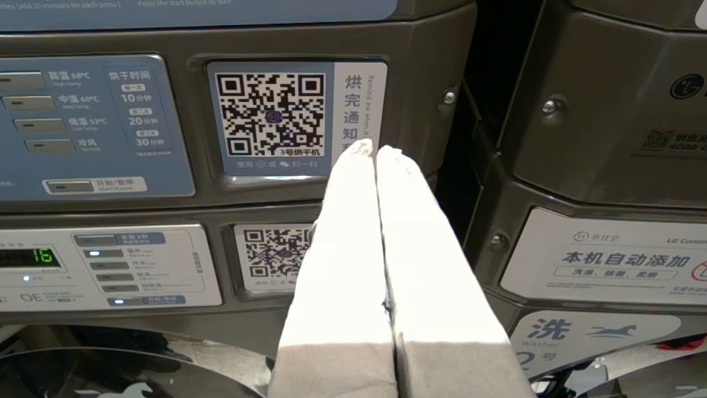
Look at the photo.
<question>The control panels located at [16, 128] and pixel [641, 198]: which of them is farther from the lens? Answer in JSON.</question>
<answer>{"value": "pixel [641, 198]"}</answer>
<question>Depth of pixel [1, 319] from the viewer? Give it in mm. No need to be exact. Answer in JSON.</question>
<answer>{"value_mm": 420}</answer>
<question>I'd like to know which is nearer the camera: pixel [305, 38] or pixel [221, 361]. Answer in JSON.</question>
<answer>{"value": "pixel [305, 38]"}</answer>
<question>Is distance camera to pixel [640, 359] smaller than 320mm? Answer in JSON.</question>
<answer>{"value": false}</answer>
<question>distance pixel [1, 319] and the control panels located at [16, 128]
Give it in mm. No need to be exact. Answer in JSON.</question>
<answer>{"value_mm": 237}</answer>
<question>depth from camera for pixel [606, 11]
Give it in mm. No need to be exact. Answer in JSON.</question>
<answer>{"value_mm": 274}</answer>
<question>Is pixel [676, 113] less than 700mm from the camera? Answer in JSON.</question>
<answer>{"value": true}</answer>
